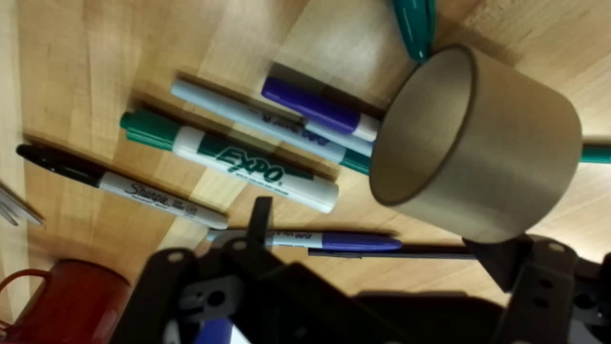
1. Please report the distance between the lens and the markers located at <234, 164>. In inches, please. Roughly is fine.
about 7 inches
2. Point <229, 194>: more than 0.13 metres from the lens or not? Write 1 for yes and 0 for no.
1
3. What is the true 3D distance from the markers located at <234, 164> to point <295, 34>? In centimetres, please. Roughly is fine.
about 8 centimetres
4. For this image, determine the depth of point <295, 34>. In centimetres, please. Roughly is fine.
about 15 centimetres
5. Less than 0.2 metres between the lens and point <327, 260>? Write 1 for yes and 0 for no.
0
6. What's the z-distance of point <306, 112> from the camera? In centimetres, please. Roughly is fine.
about 16 centimetres
